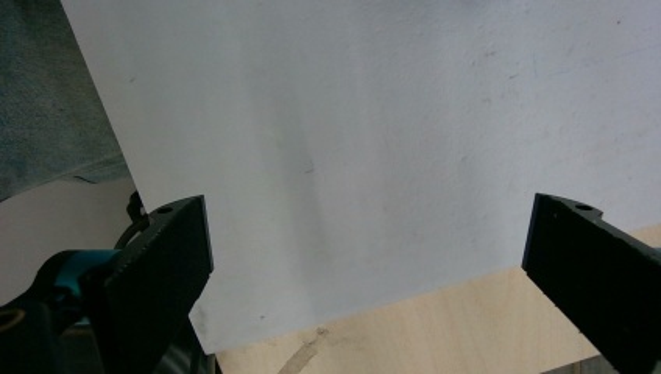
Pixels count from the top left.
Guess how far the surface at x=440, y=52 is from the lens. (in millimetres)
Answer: approx. 200 millimetres
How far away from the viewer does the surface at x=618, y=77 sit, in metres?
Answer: approx. 0.22 metres
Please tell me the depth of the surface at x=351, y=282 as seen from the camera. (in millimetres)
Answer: approx. 225 millimetres
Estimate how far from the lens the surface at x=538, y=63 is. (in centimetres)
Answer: approx. 21 centimetres
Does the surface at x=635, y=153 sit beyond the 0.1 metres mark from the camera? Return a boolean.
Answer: true
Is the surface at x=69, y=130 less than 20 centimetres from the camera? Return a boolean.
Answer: false
